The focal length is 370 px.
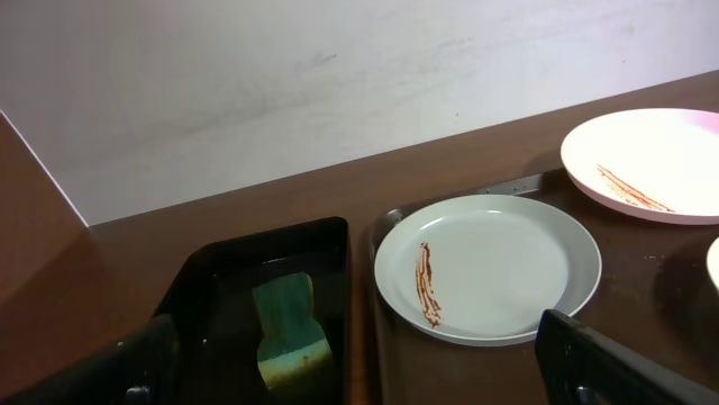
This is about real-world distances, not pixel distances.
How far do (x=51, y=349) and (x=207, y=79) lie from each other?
1.320 feet

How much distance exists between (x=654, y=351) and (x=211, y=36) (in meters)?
0.610

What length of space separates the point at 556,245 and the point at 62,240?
0.766 meters

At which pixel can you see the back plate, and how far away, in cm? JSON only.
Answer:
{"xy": [657, 164], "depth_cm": 38.3}

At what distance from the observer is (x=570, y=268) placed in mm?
304

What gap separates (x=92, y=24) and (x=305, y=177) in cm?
37.6

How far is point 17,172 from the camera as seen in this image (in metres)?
0.584

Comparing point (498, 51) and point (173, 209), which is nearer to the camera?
point (498, 51)

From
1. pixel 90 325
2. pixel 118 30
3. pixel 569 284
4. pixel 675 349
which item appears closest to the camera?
pixel 675 349

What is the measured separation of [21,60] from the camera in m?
0.542

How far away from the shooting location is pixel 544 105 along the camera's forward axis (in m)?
0.594

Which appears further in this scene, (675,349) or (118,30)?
(118,30)

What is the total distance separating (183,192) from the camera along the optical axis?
0.658 m

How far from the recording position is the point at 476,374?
0.826ft

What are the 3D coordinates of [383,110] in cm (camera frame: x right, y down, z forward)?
(3.7, -15.0, 59.3)

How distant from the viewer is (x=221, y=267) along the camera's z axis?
1.386 feet

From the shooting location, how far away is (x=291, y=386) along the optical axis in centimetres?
27.8

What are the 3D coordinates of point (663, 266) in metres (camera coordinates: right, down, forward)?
(0.241, 0.050, 0.287)
